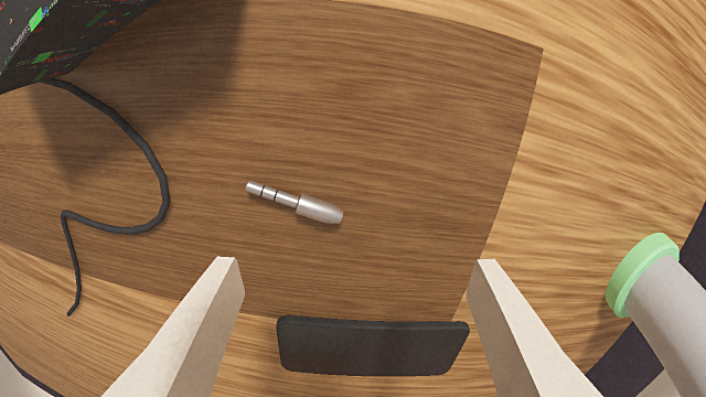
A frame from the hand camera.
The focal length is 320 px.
what depth is the phone at 368,346 at
I need it in centimeters.
approximately 22.4cm

How far does the camera sit from the plug at 302,204? I need it in centimeters.
approximately 16.4cm

How far back from the lens is the spot at 644,103? I need it in centimeters.
approximately 14.2cm

